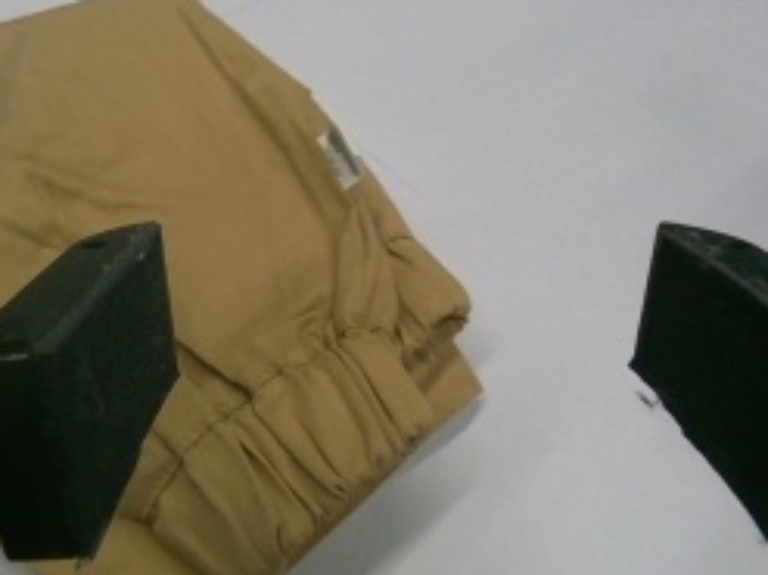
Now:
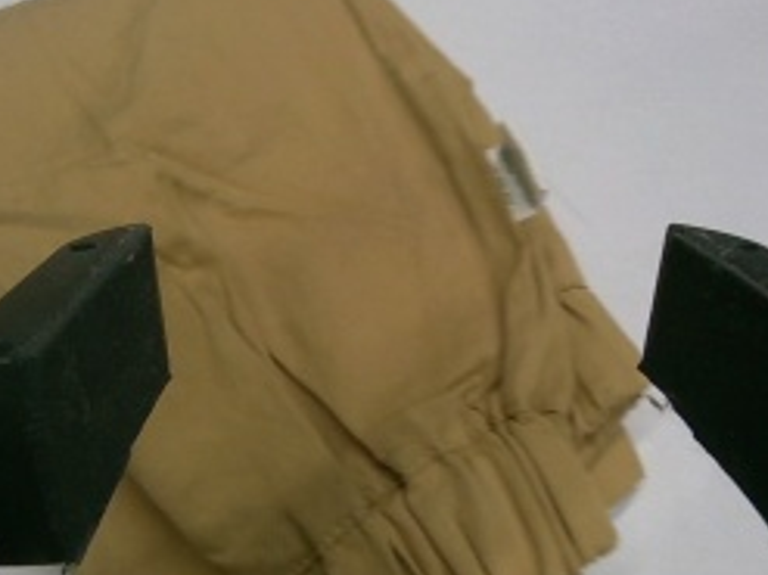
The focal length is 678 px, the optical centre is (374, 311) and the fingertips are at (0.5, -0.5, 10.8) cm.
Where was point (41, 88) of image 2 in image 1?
out of view
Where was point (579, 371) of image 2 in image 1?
[403, 298]
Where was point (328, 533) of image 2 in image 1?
[185, 438]
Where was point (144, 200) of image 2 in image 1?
[16, 195]
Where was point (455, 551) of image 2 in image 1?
[295, 441]
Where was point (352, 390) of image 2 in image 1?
[207, 331]
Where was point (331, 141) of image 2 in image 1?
[187, 146]
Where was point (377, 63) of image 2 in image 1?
[226, 82]
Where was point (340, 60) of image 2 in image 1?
[193, 82]
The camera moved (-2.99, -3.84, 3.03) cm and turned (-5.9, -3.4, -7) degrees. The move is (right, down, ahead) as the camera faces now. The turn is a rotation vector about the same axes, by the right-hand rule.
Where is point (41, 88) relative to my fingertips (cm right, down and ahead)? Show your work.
Match in image 1: out of view, so can't triangulate
Depth ≈ 18.4 cm
Right of the camera = (x − centre x) × depth / focal length = (41 − 374) × 18.4 / 678 = -9.0 cm
Down from the camera = (y − centre y) × depth / focal length = (88 − 311) × 18.4 / 678 = -6.1 cm
From the fingertips = (right, down, depth) − fingertips = (-9.0, -6.1, 18.4) − (0.5, -0.5, 10.8) = (-9.5, -5.6, 7.6) cm
Would the fingertips close on that exact spot? no
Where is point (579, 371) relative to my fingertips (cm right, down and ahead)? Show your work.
Match in image 1: (403, 298)
Lens distortion: small
Corrected for the turn = (403, 298) rotated by (5.9, 3.4, 7) degrees = (449, 234)
Disparity in y = 234 − 371 = -137 px
Pixels from centre = 234 − 311 = -77 px
Depth = (focal length × move down − pixels from centre × move ahead) / disparity = (678 × (-3.84) − (-77) × 3.03) / (-137) = (-2603.52 − (-233.31)) / (-137) = -2370.21 / (-137) = 17.3 cm
Right of the camera = (x − centre x) × depth / focal length = (579 − 374) × 17.3 / 678 = 5.2 cm
Down from the camera = (y − centre y) × depth / focal length = (371 − 311) × 17.3 / 678 = 1.5 cm
From the fingertips = (right, down, depth) − fingertips = (5.2, 1.5, 17.3) − (0.5, -0.5, 10.8) = (4.7, 2.0, 6.5) cm
Would the fingertips close on that exact spot? no
